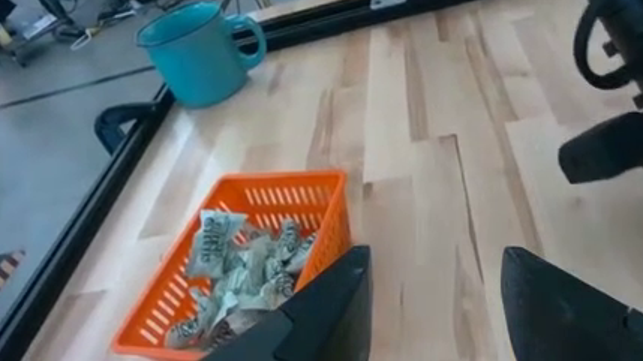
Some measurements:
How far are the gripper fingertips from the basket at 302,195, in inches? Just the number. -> 10.7
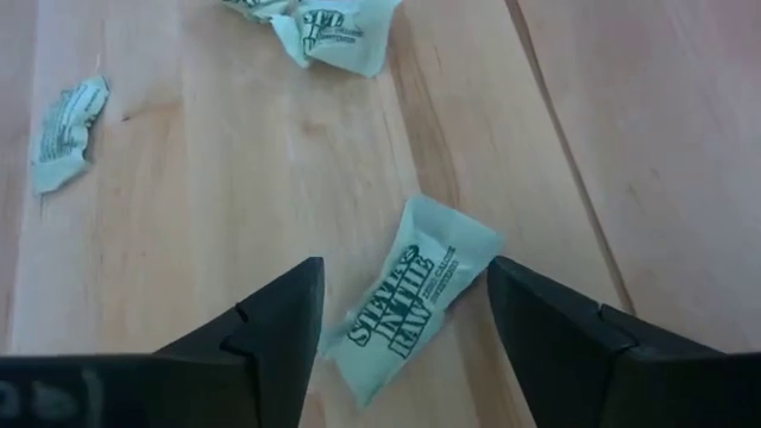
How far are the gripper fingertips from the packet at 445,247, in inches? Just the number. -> 0.5
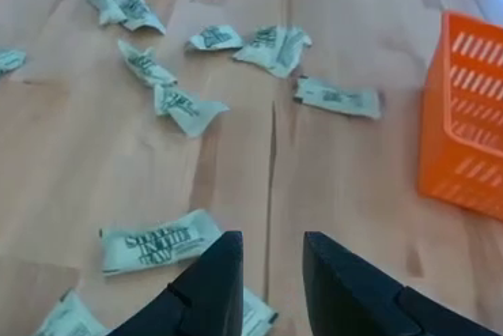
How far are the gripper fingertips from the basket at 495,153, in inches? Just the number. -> 6.7
